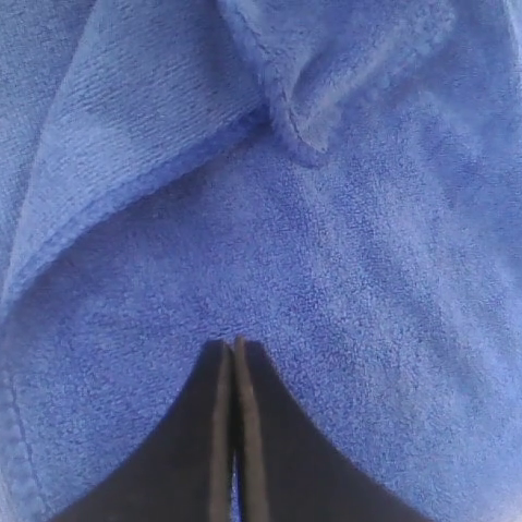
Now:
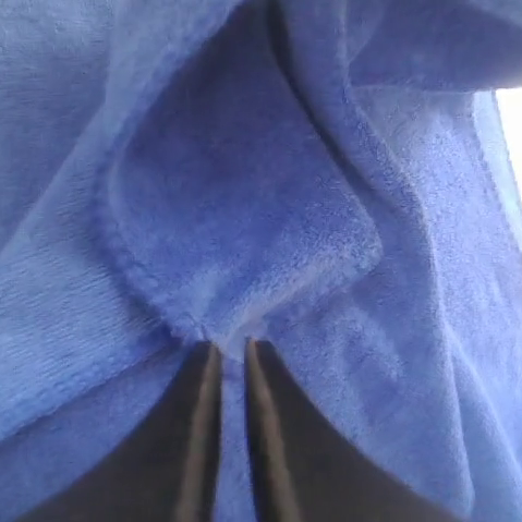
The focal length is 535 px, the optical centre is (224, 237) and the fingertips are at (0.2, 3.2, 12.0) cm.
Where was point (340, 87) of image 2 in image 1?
out of view
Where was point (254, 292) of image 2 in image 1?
[334, 73]
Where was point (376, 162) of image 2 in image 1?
out of view
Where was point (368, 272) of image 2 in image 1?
[442, 49]
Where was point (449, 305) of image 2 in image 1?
out of view
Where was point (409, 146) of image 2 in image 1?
out of view
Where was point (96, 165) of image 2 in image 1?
out of view
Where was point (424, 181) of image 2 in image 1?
out of view
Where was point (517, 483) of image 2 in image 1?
out of view
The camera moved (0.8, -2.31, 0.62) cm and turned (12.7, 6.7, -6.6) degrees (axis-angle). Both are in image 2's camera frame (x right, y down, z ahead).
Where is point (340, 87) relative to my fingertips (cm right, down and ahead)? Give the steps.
Same point in image 1: out of view, so can't triangulate
Depth ≈ 17.9 cm
Right of the camera = (x - centre x) · depth / focal length = (340 - 224) · 17.9 / 535 = 3.9 cm
Down from the camera = (y - centre y) · depth / focal length = (87 - 237) · 17.9 / 535 = -5.0 cm
Offset = (right, down, depth) - fingertips = (3.9, -5.0, 17.9) - (0.2, 3.2, 12.0) = (3.7, -8.2, 5.9) cm
If I closed now, would that point be between the fingertips? no
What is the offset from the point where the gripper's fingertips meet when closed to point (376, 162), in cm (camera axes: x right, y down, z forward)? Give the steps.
Same point in image 1: out of view, so can't triangulate
Depth ≈ 19.1 cm
Right of the camera = (x - centre x) · depth / focal length = (376 - 224) · 19.1 / 535 = 5.4 cm
Down from the camera = (y - centre y) · depth / focal length = (162 - 237) · 19.1 / 535 = -2.7 cm
Offset = (right, down, depth) - fingertips = (5.4, -2.7, 19.1) - (0.2, 3.2, 12.0) = (5.2, -5.9, 7.1) cm
If I closed now, would that point be between the fingertips? no
